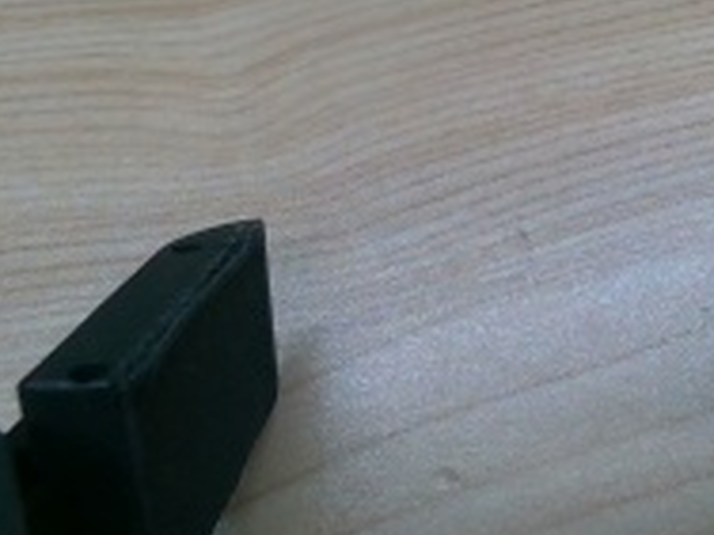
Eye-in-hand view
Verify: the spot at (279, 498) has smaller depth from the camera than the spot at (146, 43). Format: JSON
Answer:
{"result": true}
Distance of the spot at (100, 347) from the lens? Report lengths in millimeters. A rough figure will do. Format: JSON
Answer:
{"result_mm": 69}
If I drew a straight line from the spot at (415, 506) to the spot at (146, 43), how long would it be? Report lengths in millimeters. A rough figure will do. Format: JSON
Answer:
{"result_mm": 85}
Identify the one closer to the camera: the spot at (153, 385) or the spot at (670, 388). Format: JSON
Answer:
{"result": "spot at (153, 385)"}
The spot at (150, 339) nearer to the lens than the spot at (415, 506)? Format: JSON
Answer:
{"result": true}
